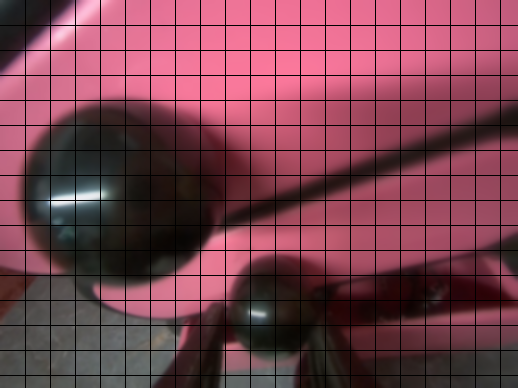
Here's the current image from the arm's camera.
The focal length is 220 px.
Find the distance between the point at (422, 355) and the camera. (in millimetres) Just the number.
118
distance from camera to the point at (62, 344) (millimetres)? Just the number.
268
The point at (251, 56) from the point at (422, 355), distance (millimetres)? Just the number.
159
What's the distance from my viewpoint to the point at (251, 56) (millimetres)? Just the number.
41
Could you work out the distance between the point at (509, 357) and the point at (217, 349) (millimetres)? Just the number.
138
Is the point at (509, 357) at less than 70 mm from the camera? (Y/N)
N.
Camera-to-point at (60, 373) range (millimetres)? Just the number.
241
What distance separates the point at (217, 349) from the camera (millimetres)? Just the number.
86
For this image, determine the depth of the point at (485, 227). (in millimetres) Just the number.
70
